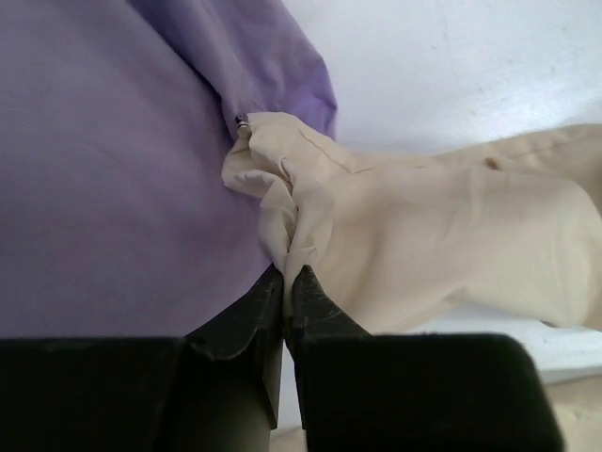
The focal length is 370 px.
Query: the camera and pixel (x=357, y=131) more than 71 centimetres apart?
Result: no
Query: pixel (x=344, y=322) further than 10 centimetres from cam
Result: no
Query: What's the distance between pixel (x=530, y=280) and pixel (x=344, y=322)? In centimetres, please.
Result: around 25.5 centimetres
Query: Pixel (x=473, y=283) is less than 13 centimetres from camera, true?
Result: no
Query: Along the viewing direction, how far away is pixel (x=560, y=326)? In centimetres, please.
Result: around 29.6 centimetres
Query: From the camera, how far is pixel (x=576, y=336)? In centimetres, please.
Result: around 31.2 centimetres
